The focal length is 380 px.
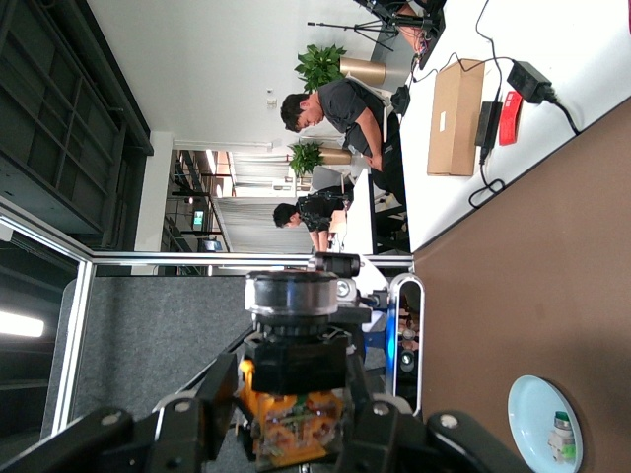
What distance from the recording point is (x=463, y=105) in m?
0.972

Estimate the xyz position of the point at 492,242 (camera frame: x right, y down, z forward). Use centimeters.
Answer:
(41.9, 1.1, 91.4)

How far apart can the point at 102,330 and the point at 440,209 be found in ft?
4.011

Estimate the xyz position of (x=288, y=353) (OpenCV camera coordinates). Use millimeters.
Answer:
(-11, 43, 142)

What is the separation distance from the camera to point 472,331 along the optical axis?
99.0cm

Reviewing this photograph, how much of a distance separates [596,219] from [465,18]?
740 millimetres

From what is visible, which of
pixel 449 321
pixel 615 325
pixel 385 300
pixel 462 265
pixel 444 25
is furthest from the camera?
pixel 444 25

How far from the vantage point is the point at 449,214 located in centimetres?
113.8

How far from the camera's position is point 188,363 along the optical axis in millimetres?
1316

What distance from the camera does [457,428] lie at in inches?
4.11

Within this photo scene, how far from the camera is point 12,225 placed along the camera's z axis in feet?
3.105

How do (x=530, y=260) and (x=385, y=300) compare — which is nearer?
(x=385, y=300)

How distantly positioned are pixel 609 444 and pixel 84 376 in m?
1.441

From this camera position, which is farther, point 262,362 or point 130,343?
point 130,343

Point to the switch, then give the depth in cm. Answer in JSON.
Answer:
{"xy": [294, 394], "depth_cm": 14.1}

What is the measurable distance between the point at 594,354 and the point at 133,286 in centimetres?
134.7

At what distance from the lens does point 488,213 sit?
0.932 meters

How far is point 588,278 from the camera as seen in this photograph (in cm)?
63.2
